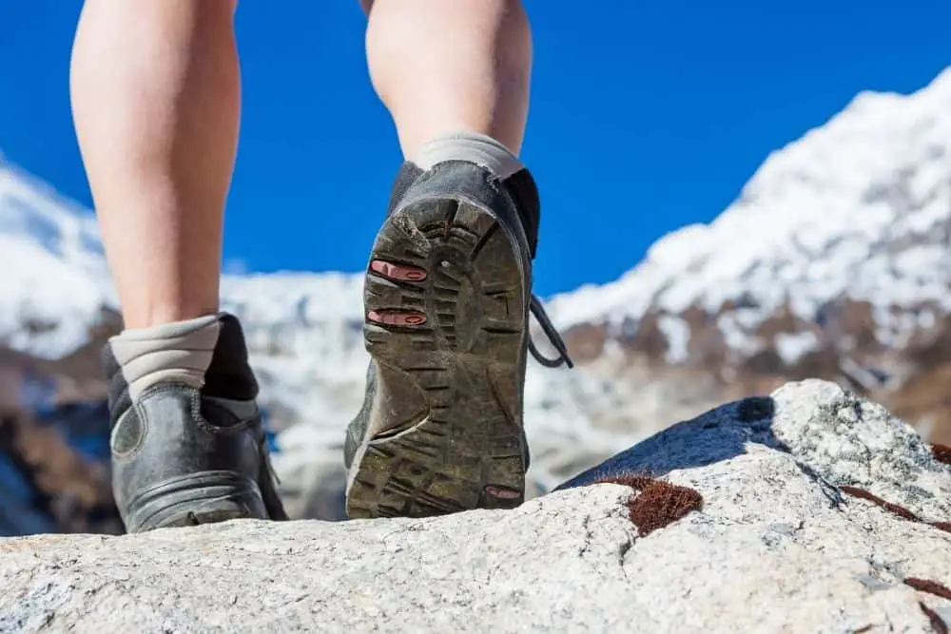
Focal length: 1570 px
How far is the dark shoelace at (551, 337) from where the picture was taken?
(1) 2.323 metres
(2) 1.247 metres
2
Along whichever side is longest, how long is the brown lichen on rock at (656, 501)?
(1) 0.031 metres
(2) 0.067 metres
2
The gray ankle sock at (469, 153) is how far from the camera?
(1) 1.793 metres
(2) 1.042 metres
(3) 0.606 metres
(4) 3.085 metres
2
